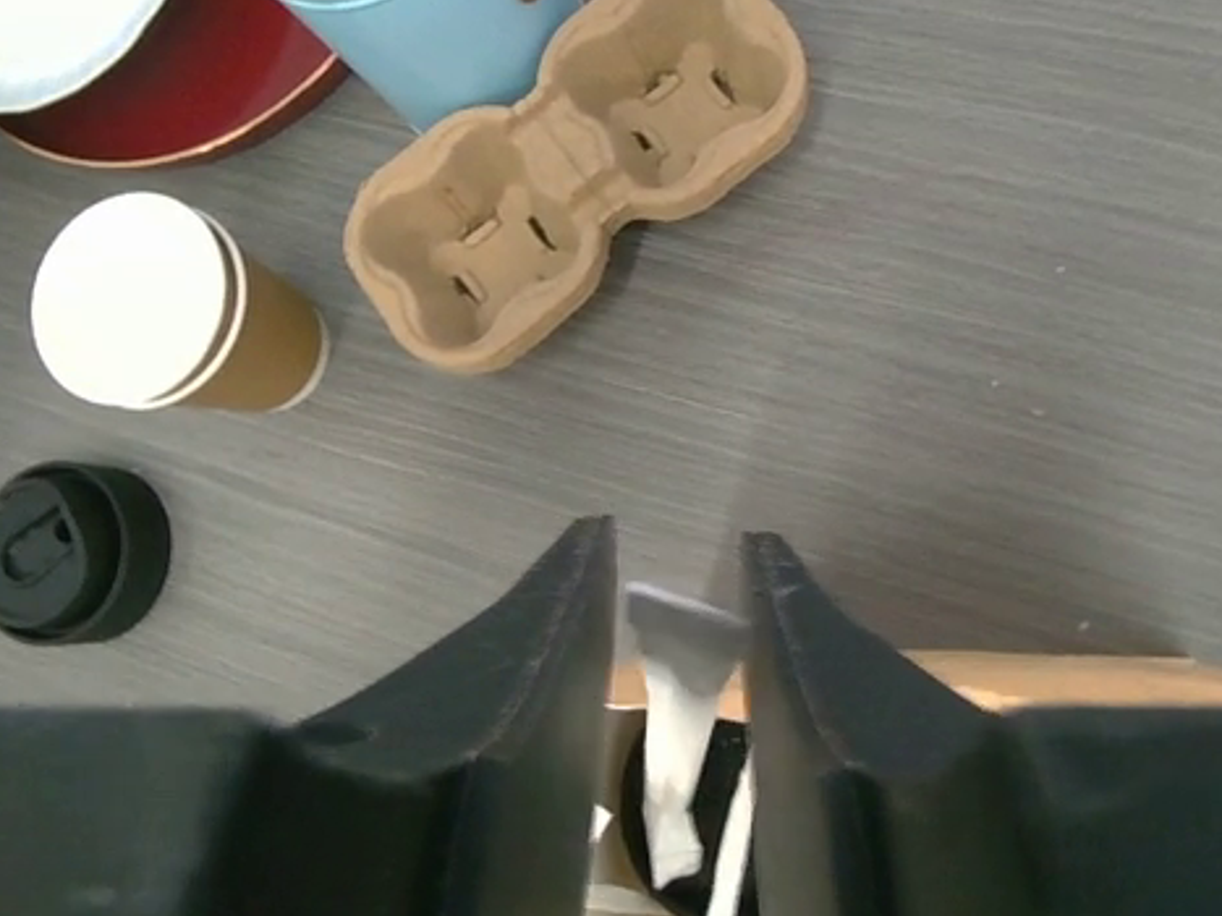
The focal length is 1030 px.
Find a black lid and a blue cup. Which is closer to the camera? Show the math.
Black lid: at (69, 550), depth ≈ 47.5 cm
Blue cup: at (446, 9), depth ≈ 39.6 cm
Compare the depths: 39.6 < 47.5
Answer: blue cup
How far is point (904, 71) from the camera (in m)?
0.47
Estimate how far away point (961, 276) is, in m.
0.46
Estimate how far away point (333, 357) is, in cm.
50.8
